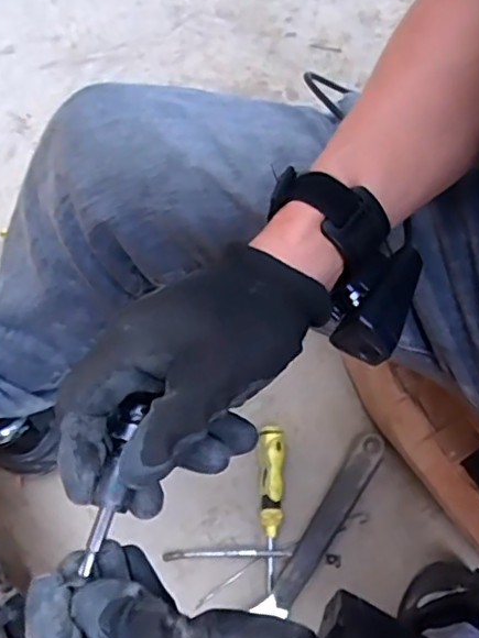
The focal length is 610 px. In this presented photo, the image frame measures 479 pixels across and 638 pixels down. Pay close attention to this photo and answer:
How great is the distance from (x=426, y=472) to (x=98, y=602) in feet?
1.29

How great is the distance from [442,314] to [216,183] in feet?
0.58

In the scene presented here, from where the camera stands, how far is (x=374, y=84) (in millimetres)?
337

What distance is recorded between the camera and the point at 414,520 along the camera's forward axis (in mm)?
684

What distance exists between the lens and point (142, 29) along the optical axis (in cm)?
106.6

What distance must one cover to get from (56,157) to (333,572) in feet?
1.66

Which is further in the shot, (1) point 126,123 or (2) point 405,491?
(2) point 405,491

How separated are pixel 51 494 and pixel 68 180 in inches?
17.39

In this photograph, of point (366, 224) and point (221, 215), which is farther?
point (221, 215)

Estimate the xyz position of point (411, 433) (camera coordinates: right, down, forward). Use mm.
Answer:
(165, 111, 575)

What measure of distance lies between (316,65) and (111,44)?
1.129ft

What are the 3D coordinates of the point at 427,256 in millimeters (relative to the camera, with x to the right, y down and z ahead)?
(131, -43, 418)

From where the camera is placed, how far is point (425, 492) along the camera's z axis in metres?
0.70

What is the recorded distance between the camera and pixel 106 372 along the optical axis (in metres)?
0.28

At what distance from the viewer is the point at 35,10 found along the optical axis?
43.61 inches

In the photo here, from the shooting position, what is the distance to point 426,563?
0.66 metres

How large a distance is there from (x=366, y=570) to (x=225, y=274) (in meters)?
0.51

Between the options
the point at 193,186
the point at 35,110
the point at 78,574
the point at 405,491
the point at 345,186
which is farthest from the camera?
the point at 35,110

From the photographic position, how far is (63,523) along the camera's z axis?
740 mm

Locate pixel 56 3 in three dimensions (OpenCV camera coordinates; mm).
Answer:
(-311, -542, 1114)

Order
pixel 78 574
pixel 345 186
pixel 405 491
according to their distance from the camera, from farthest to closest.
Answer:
1. pixel 405 491
2. pixel 345 186
3. pixel 78 574

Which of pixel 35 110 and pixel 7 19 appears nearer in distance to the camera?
pixel 35 110

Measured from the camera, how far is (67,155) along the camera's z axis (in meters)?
0.42
